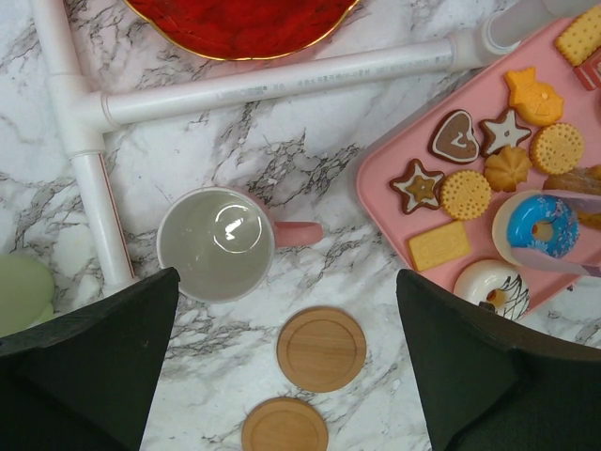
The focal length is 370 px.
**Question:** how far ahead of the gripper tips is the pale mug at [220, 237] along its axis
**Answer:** roughly 13.6 centimetres

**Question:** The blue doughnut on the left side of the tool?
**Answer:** no

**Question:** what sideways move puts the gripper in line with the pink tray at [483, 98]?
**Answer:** 17.5 centimetres right

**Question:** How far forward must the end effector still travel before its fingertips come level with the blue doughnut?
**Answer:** roughly 14.1 centimetres

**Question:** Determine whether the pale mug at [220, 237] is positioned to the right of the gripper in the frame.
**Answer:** no

